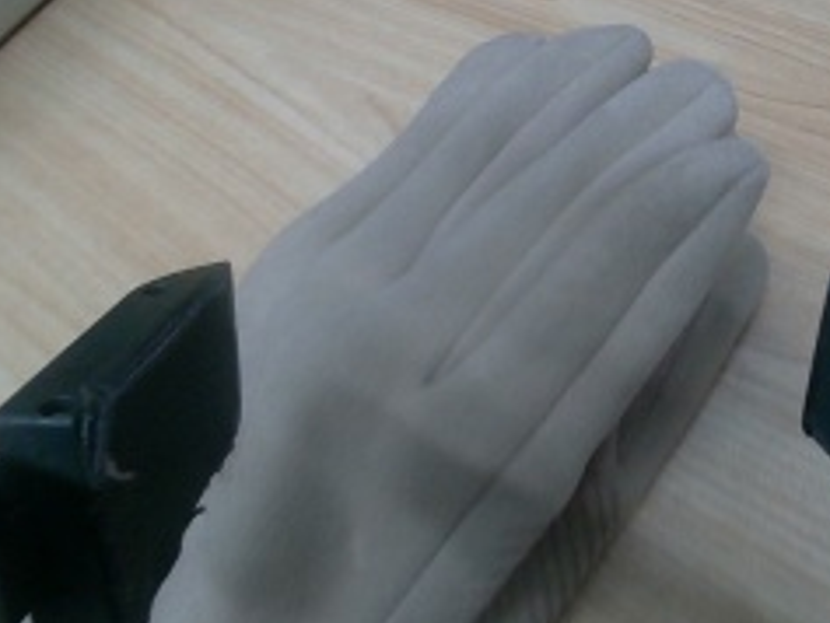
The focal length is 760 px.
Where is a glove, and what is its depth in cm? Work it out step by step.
Position in the image: (481, 306)
Endpoints: (254, 271), (625, 503)
Apparent size = sqrt((625 - 254)**2 + (503 - 271)**2) = 438 px
True size ~ 8.8 cm
Depth = focal length * true size / apparent size = 760 * 8.8 / 438 = 15.3 cm
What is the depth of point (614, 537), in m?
0.147
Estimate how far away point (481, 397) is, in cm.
13.1
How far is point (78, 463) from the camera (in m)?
0.066
